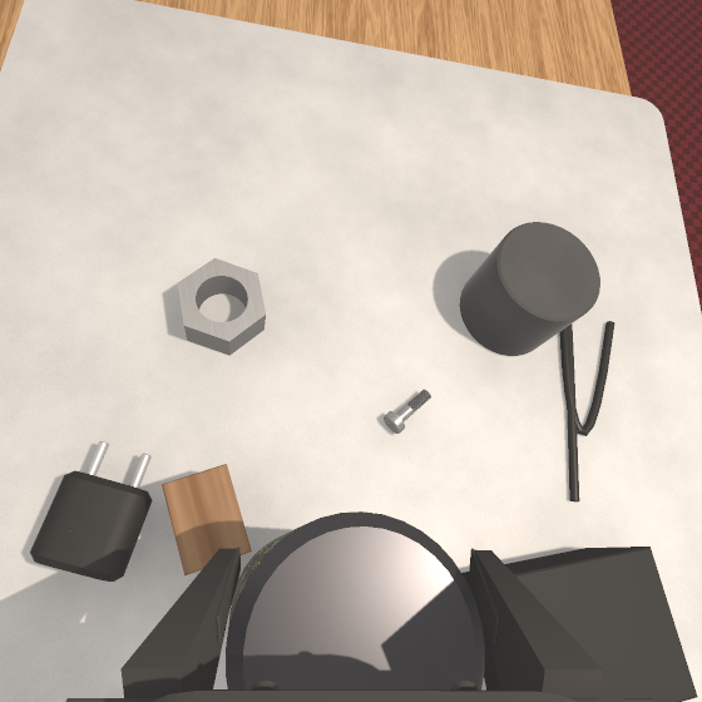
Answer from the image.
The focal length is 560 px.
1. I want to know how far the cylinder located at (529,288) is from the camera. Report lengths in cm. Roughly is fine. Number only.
27
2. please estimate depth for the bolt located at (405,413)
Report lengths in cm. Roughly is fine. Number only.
28
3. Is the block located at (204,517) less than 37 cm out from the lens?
Yes.
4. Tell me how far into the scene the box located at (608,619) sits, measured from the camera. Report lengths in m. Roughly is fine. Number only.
0.22
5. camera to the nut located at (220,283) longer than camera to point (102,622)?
Yes.
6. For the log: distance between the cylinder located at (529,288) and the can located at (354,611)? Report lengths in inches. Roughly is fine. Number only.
7
